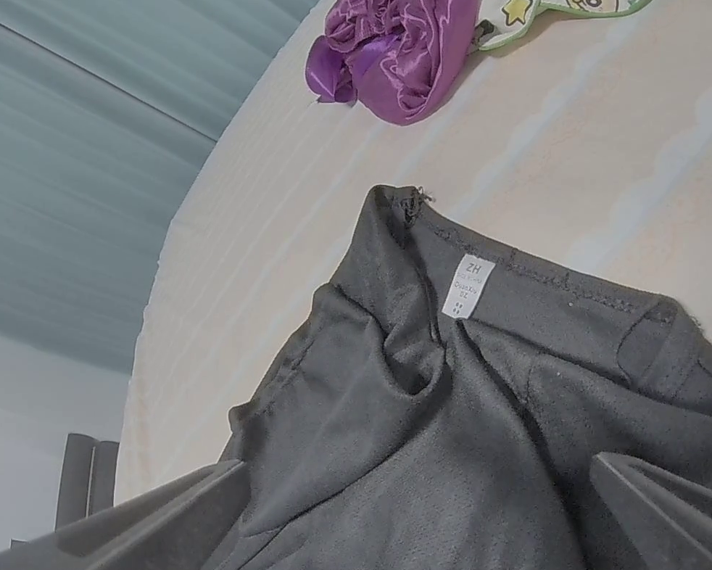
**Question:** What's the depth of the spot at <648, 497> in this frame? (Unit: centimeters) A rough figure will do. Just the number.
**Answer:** 6

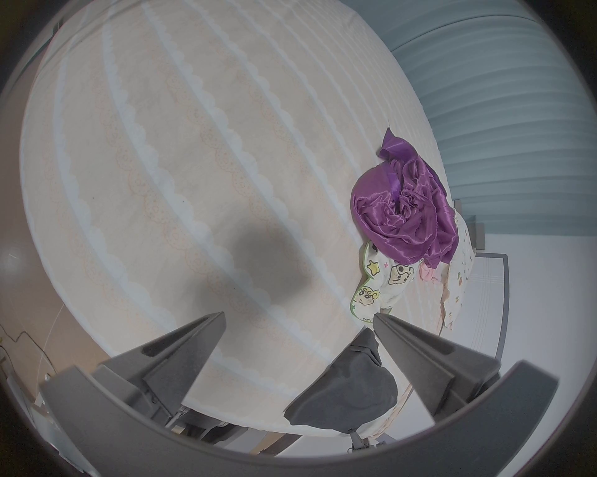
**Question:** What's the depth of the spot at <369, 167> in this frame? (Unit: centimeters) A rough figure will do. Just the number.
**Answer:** 26

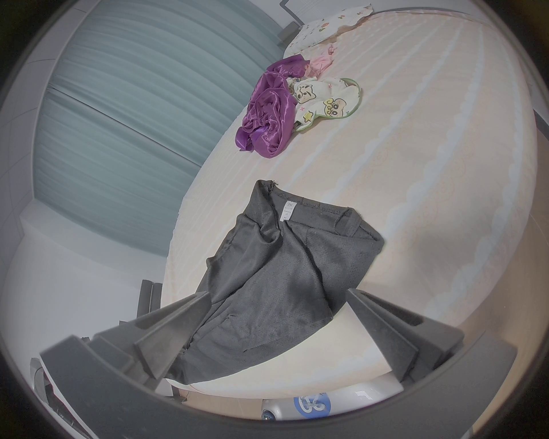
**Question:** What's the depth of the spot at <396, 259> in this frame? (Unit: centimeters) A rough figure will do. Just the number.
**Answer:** 10

